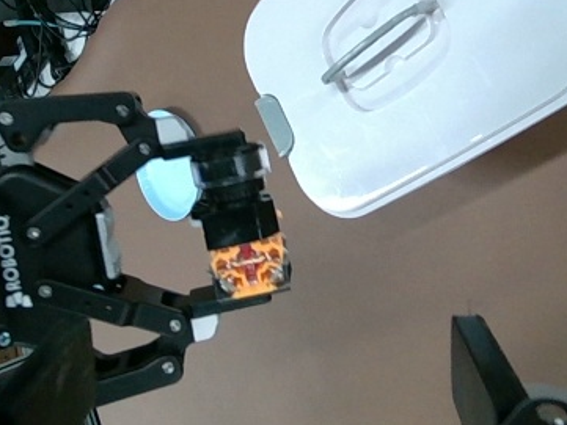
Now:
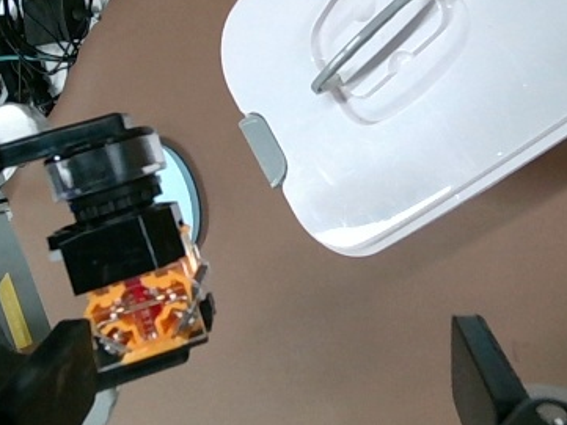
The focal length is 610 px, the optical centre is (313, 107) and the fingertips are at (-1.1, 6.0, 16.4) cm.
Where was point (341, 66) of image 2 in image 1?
[347, 64]
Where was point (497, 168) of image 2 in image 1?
[462, 153]
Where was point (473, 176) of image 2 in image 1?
[445, 158]
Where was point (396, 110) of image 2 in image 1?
[388, 102]
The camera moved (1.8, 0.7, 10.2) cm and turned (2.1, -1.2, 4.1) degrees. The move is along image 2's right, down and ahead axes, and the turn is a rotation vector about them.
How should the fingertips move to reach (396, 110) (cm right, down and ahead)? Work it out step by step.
Same point in image 1: (388, 102)
Lens distortion: small
Corrected for the turn = (388, 102) rotated by (-2.1, 1.2, -4.1) degrees = (401, 119)
Shift in y = 119 − 110 = 9 px, too small to triangulate
Depth by eye ≈ 41.3 cm
Right of the camera = (x − centre x) × depth ÷ focal length = (396 − 313) × 41.3 ÷ 610 = 5.6 cm
Down from the camera = (y − centre y) × depth ÷ focal length = (110 − 107) × 41.3 ÷ 610 = 0.2 cm
From the fingertips = (right, down, depth) − fingertips = (5.6, 0.2, 41.3) − (-1.1, 6.0, 16.4) = (6.7, -5.8, 24.9) cm
Between the fingers? no
